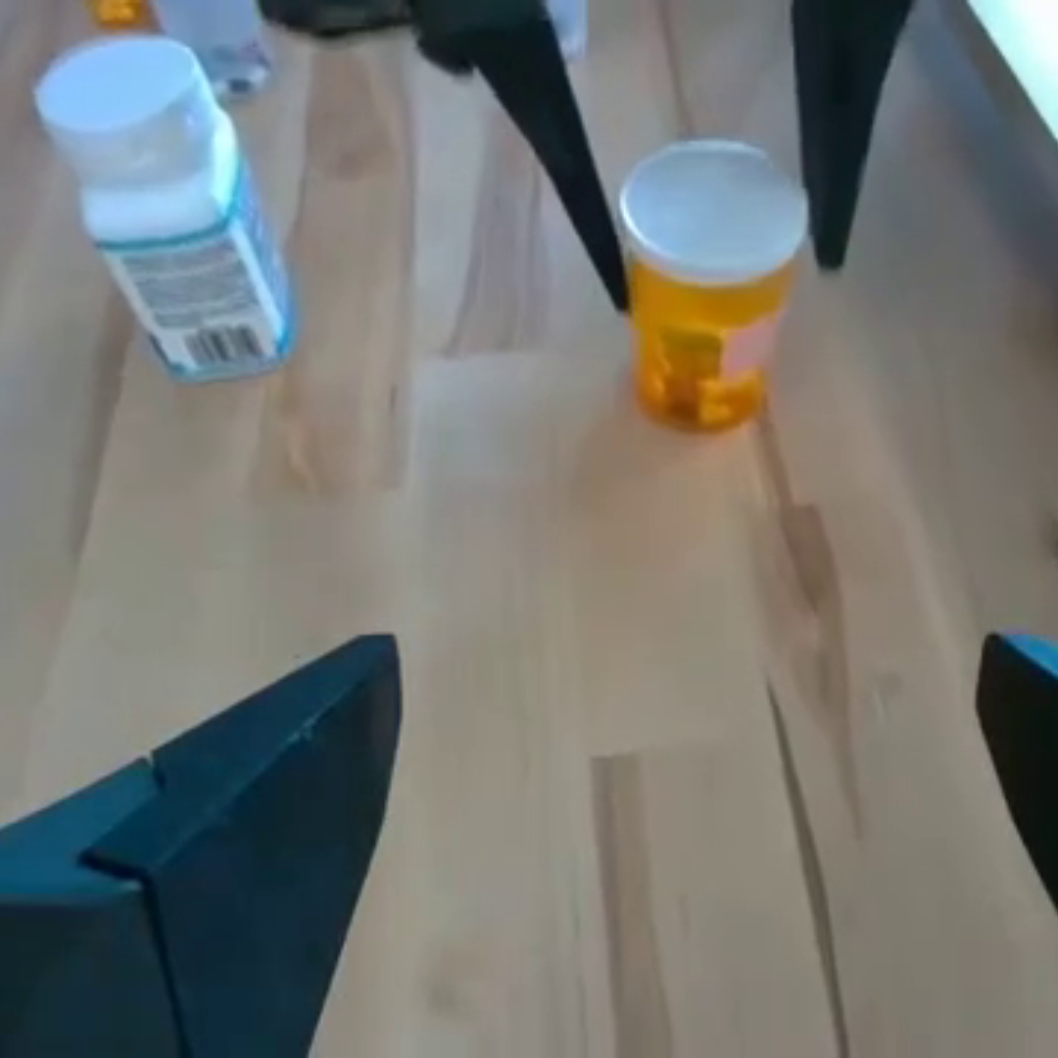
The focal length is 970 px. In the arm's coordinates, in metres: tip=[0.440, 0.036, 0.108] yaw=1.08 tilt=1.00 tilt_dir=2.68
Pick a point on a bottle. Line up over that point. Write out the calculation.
Bottle: pixel (142, 130)
Spot straight below the gripper: (704, 937)
Error right in the image ≈ -0.128 m
Error up in the image ≈ 0.161 m
Image right, in the arm's axes = (cos(yaw), sin(yaw)) = (cos(1.08), sin(1.08)) = (0.471, 0.882)
Image up, in the arm's axes = (-sin(yaw), cos(yaw)) = (-0.882, 0.471)
Move = error right × image right + error up × image up = -0.128 × (0.471, 0.882) + 0.161 × (-0.882, 0.471) = (-0.202, -0.037) m
New position = tip + move = (0.440, 0.036) + (-0.202, -0.037) = (0.238, -0.001) m
Distance to move = √((-0.202)² + (-0.037)²) = 0.205 m
Lined up to begin with (within 0.02 m)? 0.205 ≥ 0.02, so no
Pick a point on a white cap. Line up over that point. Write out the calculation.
White cap: pixel (709, 204)
Spot straight below the gripper: (704, 937)
Error right in the image ≈ 0.006 m
Error up in the image ≈ 0.142 m
Image right, in the arm's axes = (cos(yaw), sin(yaw)) = (cos(1.08), sin(1.08)) = (0.471, 0.882)
Image up, in the arm's axes = (-sin(yaw), cos(yaw)) = (-0.882, 0.471)
Move = error right × image right + error up × image up = 0.006 × (0.471, 0.882) + 0.142 × (-0.882, 0.471) = (-0.122, 0.072) m
New position = tip + move = (0.440, 0.036) + (-0.122, 0.072) = (0.318, 0.108) m
Distance to move = √((-0.122)² + 0.072²) = 0.142 m
Lined up to begin with (within 0.02 m)? 0.142 ≥ 0.02, so no
